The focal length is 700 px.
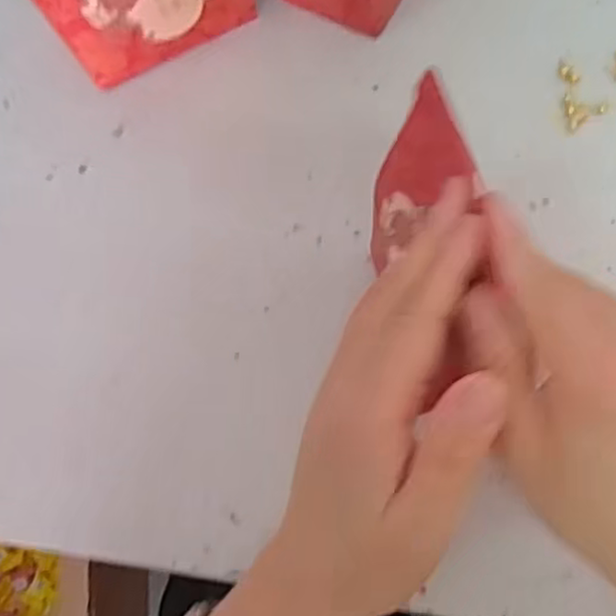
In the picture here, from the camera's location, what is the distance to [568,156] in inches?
15.02

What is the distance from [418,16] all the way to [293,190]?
0.433ft

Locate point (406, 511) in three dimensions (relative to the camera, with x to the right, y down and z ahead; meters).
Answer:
(0.032, 0.064, 0.214)

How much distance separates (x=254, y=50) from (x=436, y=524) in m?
0.317

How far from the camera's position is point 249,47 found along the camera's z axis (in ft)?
1.427

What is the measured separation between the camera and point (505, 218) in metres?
0.242

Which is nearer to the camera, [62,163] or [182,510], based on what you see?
[182,510]

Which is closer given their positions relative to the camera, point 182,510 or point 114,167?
point 182,510

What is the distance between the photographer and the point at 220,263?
39.9 centimetres

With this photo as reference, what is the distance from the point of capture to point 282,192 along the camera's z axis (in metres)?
0.407

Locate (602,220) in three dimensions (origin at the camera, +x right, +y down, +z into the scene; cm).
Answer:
(16.4, -4.9, 37.0)

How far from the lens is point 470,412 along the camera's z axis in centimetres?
20.7

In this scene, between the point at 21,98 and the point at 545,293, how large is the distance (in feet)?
1.146

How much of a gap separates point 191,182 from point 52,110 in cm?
9.4

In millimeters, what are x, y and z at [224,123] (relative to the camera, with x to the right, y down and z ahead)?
(-44, -105, 424)

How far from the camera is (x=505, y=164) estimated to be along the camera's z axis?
15.25 inches

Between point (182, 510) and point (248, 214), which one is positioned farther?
point (248, 214)

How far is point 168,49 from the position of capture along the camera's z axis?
42.3 centimetres

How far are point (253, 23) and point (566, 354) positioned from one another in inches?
12.26

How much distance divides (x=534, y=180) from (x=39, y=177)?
27.8 cm

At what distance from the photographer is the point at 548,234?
1.228 feet
